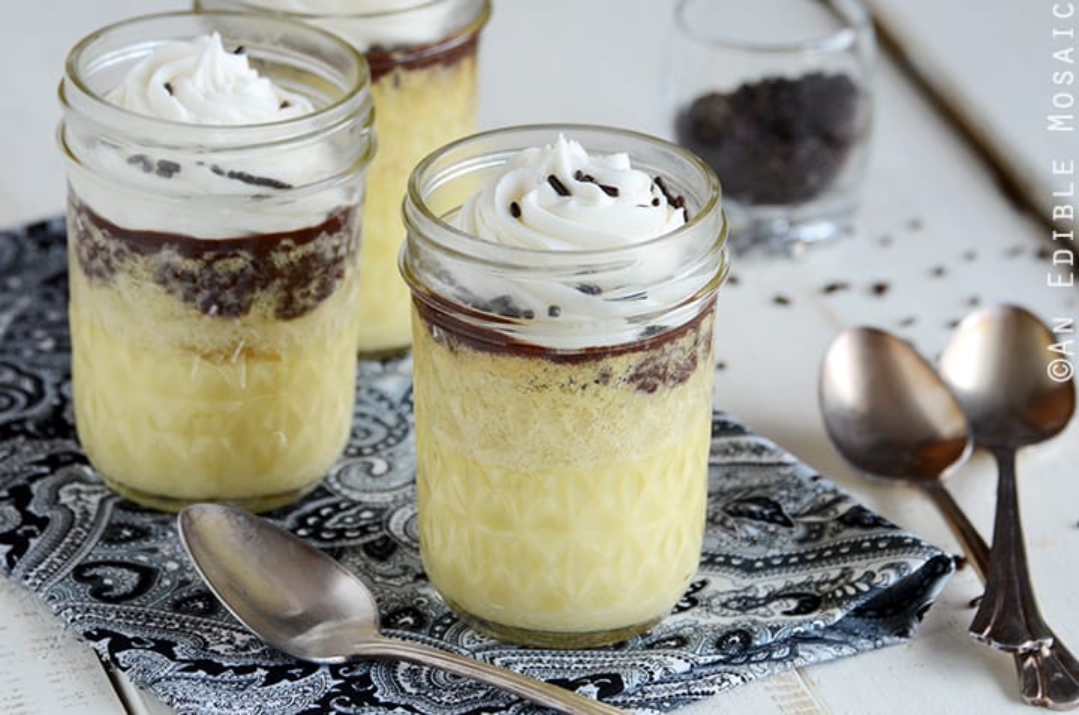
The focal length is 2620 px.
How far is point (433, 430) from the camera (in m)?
0.573
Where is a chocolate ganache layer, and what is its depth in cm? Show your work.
Location: (648, 350)
Opposite edges: (423, 329), (708, 356)
Size in the image = √((708 − 423)² + (356 − 329)²) = 286 px
Physical size ≈ 6.1 cm
Distance from the camera = focal length × physical size / size in the image = 2620 × 6.1 / 286 = 55.9 cm
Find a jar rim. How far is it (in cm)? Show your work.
Location: (570, 255)
Opposite edges: (405, 204), (720, 192)
Size in the image = √((720 − 405)² + (204 − 192)²) = 315 px
Physical size ≈ 6.6 cm
Distance from the camera = focal length × physical size / size in the image = 2620 × 6.6 / 315 = 54.9 cm
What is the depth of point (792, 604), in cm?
59.4
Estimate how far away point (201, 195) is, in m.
0.585
